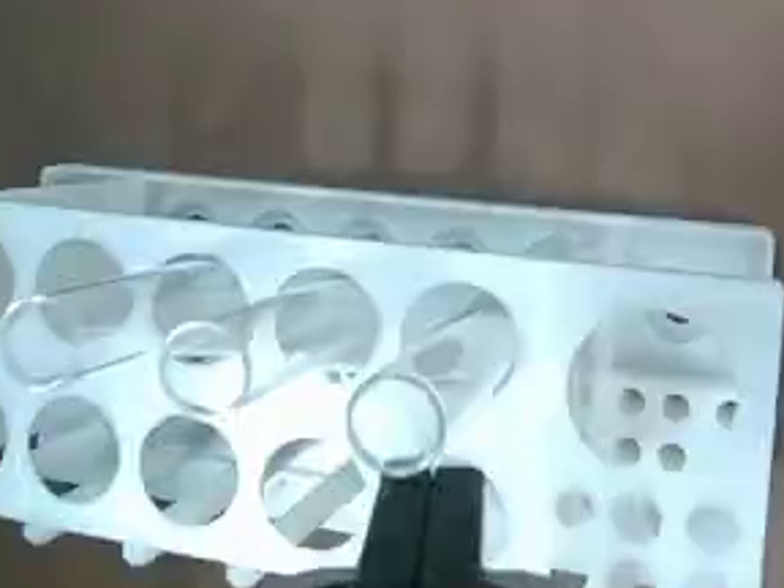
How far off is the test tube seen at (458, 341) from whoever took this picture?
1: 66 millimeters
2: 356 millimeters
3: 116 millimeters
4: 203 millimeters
4
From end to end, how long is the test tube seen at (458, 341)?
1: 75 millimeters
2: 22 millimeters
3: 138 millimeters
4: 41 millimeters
4
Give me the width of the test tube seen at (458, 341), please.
18 millimeters
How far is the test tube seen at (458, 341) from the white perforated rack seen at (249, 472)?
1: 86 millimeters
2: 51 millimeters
2
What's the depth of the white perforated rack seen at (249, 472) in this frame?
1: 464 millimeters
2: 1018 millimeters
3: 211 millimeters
3
